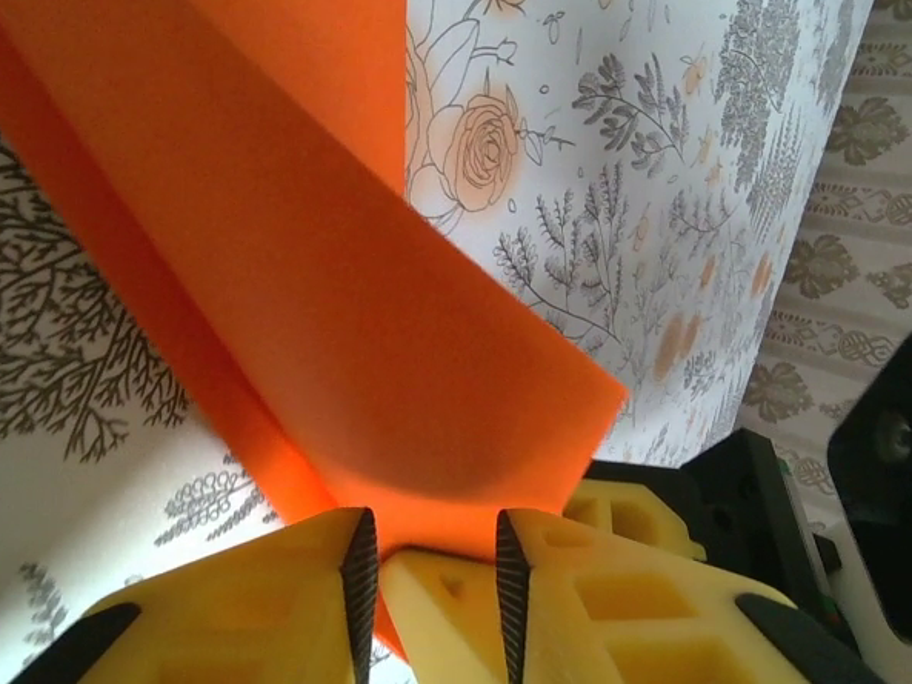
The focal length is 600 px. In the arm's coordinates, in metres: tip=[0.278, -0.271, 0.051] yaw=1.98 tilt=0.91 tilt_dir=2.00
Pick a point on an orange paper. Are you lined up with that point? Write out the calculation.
Orange paper: at (168, 85)
Where the gripper would land if it went straight down: (339, 479)
Offset right in the picture ≈ -0.014 m
Offset up in the picture ≈ 0.066 m
Picture right, in the arm's axes = (cos(yaw), sin(yaw)) = (cos(1.98), sin(1.98)) = (-0.398, 0.917)
Picture up, in the arm's axes = (-sin(yaw), cos(yaw)) = (-0.917, -0.398)
Move = offset right · picture right + offset up · picture up = -0.014 · (-0.398, 0.917) + 0.066 · (-0.917, -0.398) = (-0.055, -0.039) m
Goal = tip + move = (0.278, -0.271) + (-0.055, -0.039) = (0.223, -0.310) m
Distance to move = √((-0.055)² + (-0.039)²) = 0.067 m
Lined up (within 0.02 m)? 0.067 ≥ 0.02, so no
